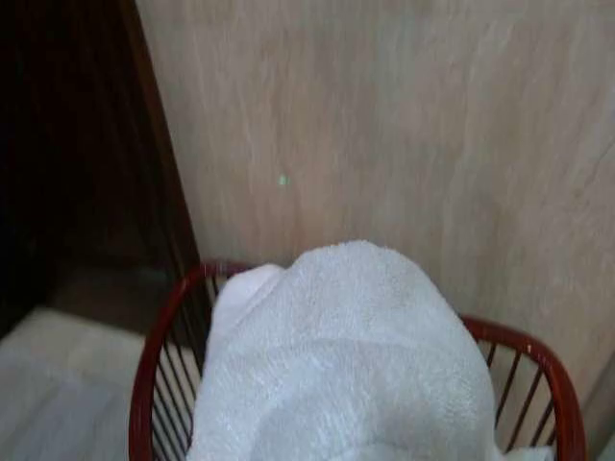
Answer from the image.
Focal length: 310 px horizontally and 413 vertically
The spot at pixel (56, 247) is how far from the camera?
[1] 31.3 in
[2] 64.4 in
1
